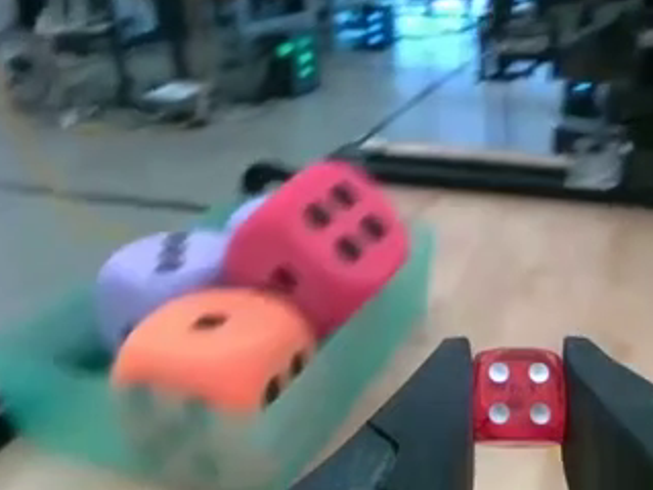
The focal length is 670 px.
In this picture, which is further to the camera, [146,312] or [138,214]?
[138,214]

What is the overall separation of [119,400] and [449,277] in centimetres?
29.9

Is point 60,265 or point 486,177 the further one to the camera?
point 60,265

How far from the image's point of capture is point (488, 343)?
0.46m

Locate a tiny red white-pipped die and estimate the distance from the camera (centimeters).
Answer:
[514,392], 9.3 centimeters

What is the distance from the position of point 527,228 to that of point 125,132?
12.637 ft

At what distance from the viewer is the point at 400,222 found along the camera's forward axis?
0.40 m

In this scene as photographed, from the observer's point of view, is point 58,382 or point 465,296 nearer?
point 58,382

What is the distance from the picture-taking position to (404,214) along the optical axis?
69.3cm

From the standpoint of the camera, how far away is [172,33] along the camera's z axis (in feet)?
14.38

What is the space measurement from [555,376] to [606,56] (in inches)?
18.12

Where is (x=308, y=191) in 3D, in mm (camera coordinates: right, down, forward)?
(-9, -30, 384)

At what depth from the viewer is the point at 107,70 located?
4504 millimetres

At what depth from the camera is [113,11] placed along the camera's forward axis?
4334mm

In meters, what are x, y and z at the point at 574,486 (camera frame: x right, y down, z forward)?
(0.035, 0.035, 0.091)

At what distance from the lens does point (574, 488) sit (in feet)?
0.30

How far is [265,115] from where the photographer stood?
170.14 inches

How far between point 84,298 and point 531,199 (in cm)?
46.1
